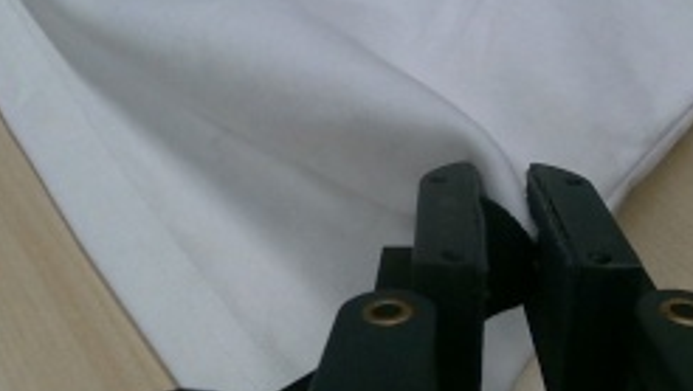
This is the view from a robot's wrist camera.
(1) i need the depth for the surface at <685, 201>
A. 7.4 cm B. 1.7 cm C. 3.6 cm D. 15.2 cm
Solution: D
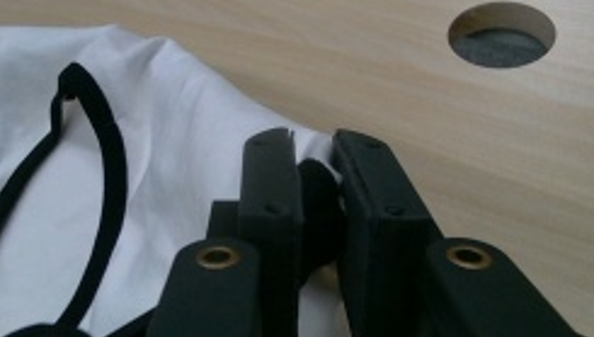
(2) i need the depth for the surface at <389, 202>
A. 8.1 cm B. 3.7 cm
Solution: A
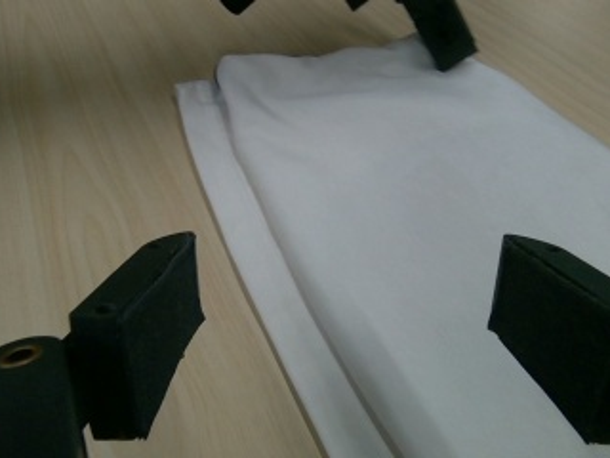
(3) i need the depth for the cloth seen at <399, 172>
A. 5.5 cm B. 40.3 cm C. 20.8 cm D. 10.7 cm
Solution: C
